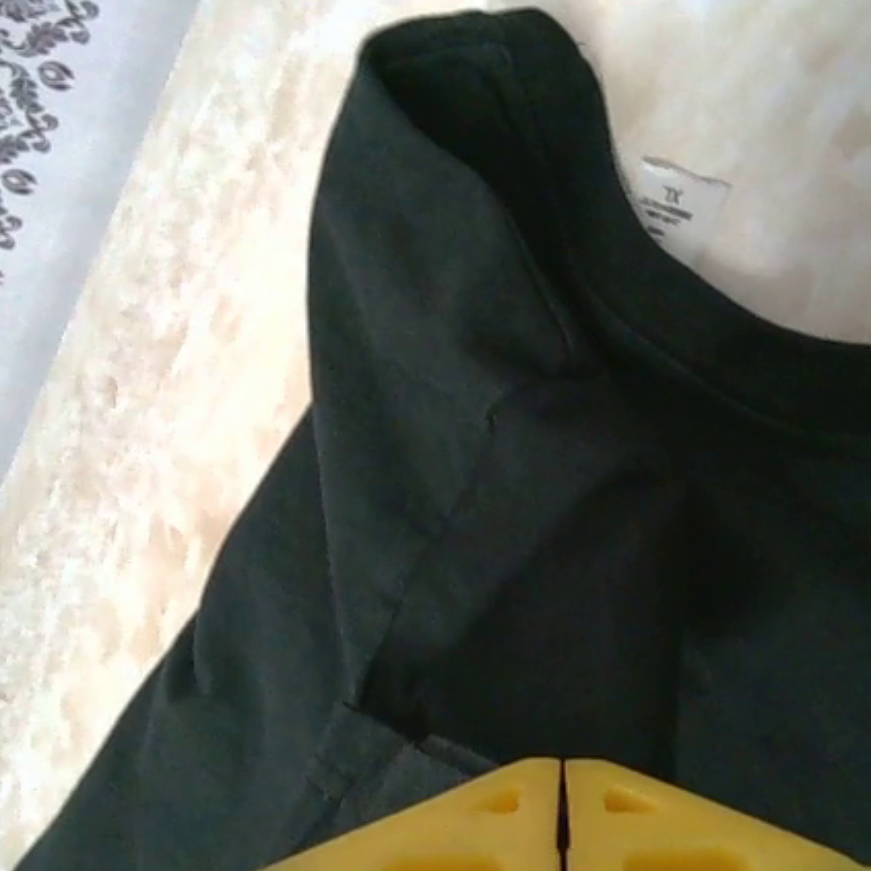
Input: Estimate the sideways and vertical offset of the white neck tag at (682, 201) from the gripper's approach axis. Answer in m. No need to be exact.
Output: Right: 0.03m, then up: 0.05m.
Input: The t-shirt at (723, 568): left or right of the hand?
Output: Right.
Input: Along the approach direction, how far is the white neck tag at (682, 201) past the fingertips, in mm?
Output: 150mm.
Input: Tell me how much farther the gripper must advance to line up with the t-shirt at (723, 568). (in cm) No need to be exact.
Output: 8cm.
